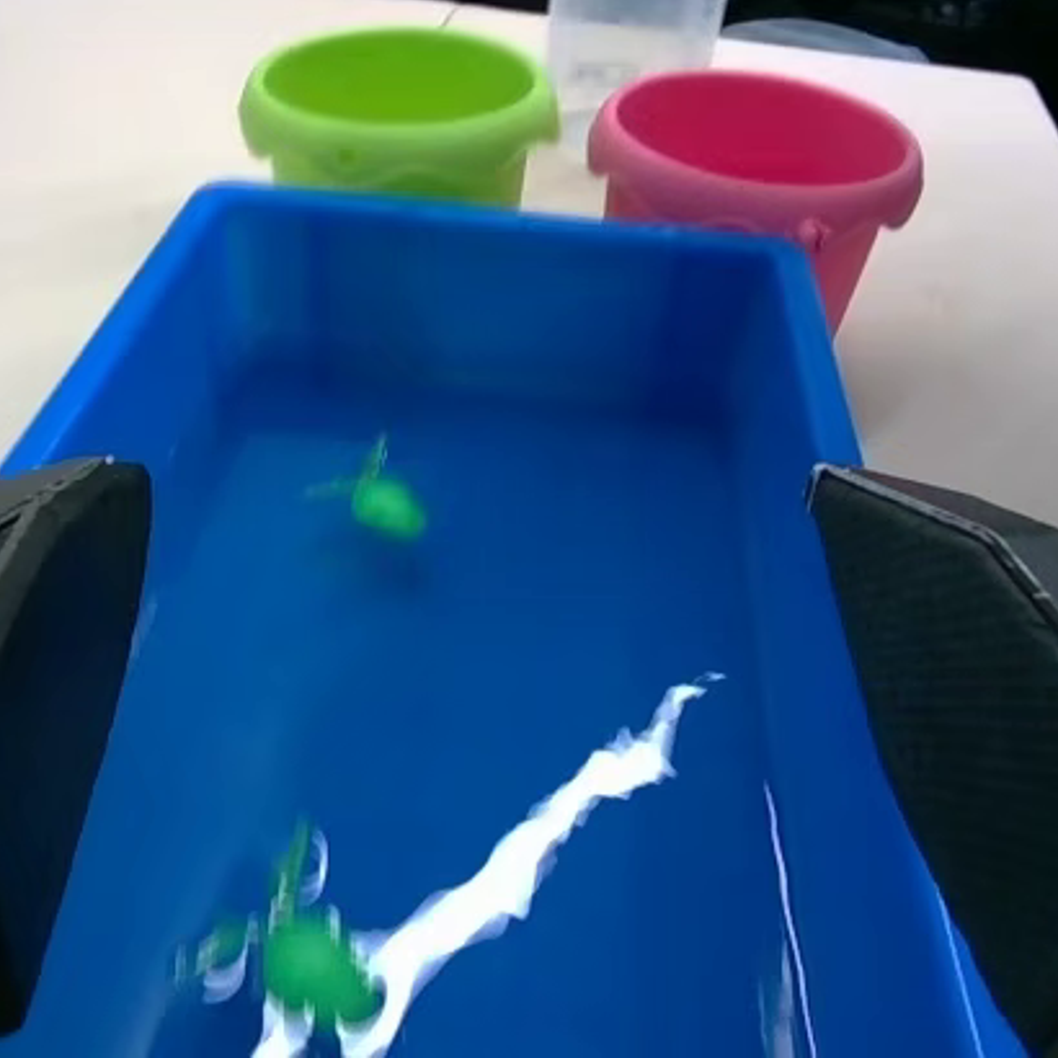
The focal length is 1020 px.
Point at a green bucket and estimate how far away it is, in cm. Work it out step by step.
Location: (370, 140)
Edge pixels: (244, 95), (554, 126)
Size in the image = sqrt((554 - 244)**2 + (126 - 95)**2) = 312 px
Physical size ~ 11.3 cm
Distance = focal length * physical size / size in the image = 1020 * 11.3 / 312 = 36.9 cm
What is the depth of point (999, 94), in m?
0.669
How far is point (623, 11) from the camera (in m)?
0.524
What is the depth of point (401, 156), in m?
0.345
